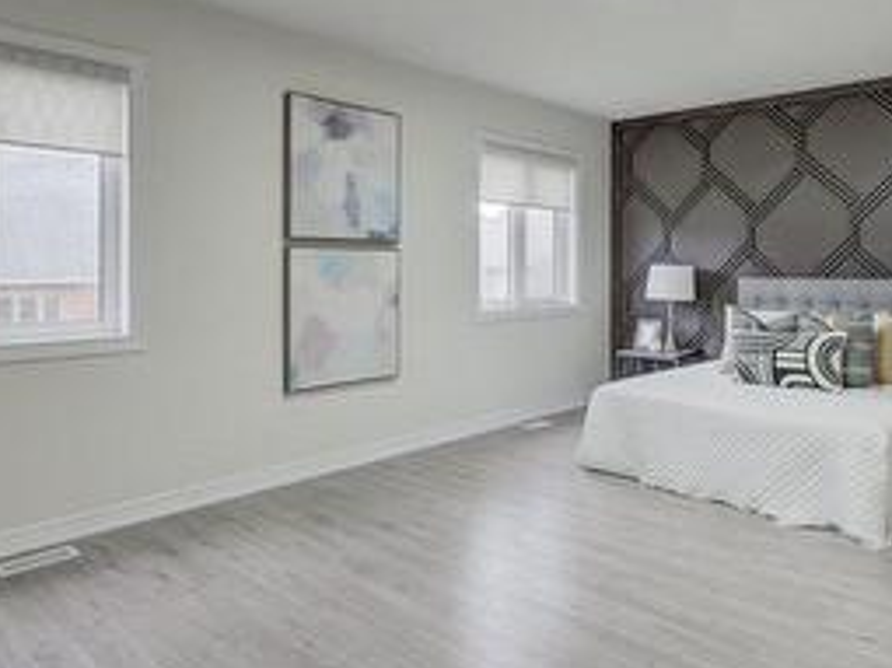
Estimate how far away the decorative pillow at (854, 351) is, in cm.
402.7
